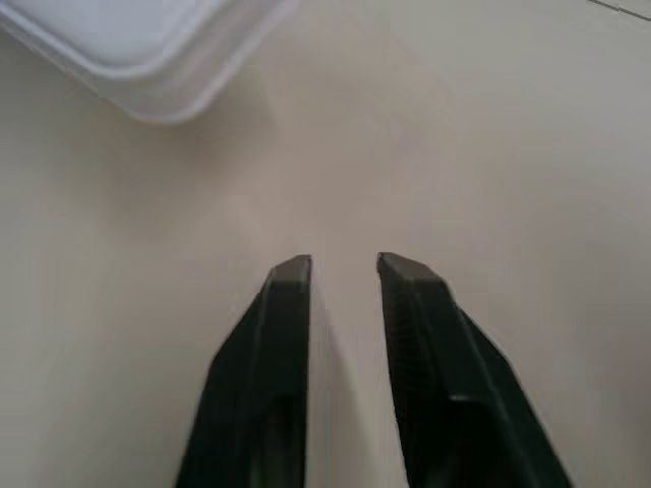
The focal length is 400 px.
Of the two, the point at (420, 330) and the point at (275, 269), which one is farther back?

That's the point at (275, 269).

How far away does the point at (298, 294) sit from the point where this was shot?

7.4 cm.

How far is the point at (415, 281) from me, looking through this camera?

I'd estimate 7.3 cm.

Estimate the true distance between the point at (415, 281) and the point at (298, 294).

Around 2.1 cm.

